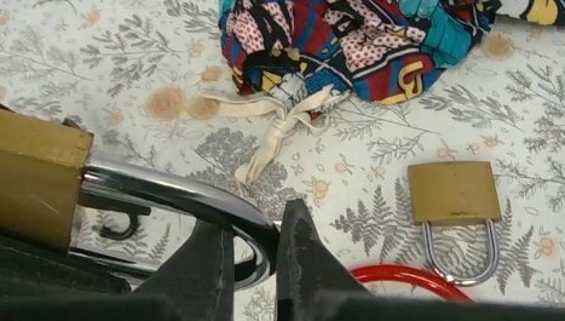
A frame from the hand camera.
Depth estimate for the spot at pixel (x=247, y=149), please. 19.0 in.
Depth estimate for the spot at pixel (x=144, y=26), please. 22.1 in.
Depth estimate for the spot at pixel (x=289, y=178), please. 18.3 in.
